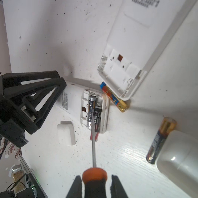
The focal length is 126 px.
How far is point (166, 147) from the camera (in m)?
0.111
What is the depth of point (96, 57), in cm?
16.3
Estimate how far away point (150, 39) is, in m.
0.095
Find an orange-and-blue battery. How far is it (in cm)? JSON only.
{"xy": [113, 97], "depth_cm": 14.1}
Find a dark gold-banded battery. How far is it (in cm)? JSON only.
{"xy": [160, 139], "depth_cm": 10.6}
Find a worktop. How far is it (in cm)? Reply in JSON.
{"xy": [122, 158], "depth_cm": 15.3}
